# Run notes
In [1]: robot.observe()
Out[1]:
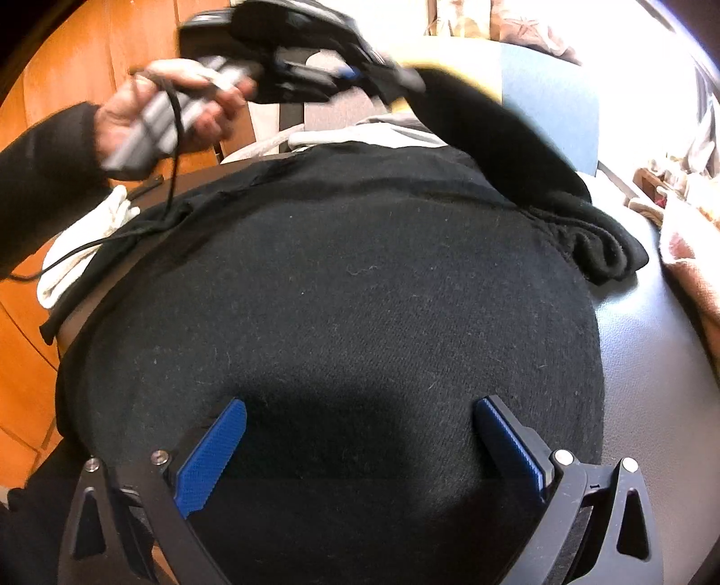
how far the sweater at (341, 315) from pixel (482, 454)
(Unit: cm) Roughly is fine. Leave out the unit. 10
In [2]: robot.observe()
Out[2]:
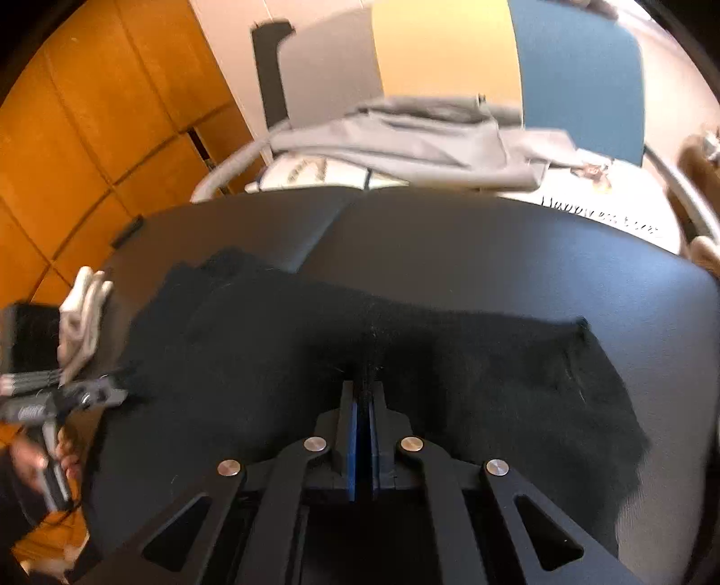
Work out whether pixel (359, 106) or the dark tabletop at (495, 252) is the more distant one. pixel (359, 106)
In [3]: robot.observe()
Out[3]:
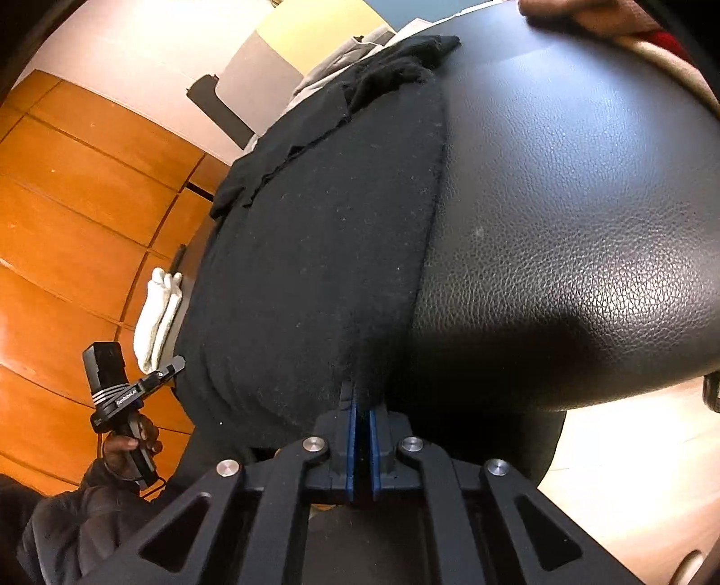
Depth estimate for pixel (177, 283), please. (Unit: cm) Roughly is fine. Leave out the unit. 60
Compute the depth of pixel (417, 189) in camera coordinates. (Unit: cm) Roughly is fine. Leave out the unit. 11
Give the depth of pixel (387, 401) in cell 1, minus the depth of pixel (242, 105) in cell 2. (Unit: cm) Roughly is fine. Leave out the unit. -88
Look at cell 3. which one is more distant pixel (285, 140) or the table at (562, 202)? pixel (285, 140)
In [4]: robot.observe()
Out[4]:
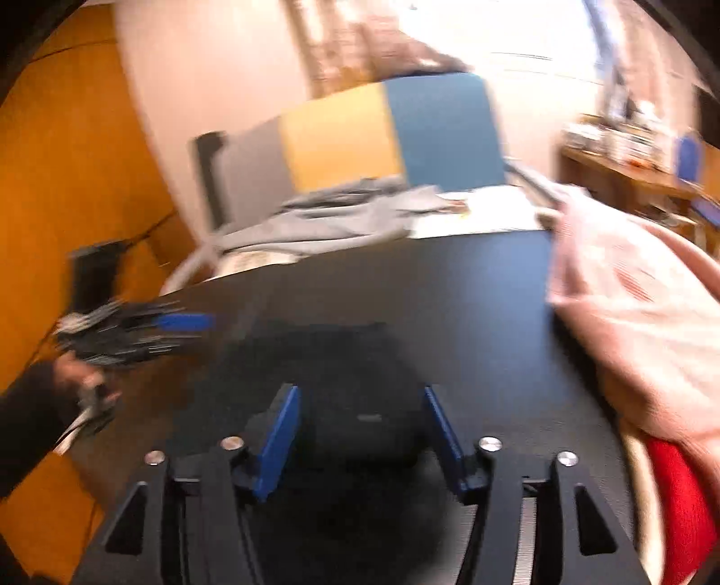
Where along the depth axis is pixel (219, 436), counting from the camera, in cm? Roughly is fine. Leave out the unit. 23
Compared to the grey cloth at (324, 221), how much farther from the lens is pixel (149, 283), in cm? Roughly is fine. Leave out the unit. 32
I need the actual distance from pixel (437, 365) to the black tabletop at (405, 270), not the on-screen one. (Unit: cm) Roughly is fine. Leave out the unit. 16
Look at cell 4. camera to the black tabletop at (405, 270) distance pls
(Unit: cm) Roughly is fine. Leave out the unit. 36
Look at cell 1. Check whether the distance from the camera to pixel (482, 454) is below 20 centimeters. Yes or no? yes
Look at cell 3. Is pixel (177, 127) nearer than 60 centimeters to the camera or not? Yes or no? no
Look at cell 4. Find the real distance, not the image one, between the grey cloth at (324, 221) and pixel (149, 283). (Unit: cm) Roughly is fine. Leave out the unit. 99
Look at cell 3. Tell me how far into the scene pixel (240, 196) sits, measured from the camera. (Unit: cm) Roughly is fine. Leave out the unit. 34
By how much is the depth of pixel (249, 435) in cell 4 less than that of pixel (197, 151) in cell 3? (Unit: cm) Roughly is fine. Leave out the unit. 115
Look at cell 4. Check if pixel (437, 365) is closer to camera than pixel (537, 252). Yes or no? yes
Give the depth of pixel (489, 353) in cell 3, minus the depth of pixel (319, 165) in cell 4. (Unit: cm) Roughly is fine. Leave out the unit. -78
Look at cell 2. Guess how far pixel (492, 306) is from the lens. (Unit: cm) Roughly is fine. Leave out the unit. 18
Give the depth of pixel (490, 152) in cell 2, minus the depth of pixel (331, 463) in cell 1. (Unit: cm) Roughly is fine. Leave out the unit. 33
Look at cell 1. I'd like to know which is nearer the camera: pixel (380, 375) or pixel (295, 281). pixel (380, 375)
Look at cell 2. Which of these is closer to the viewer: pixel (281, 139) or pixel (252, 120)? pixel (281, 139)
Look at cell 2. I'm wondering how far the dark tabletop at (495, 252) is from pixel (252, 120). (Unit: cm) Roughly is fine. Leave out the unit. 142
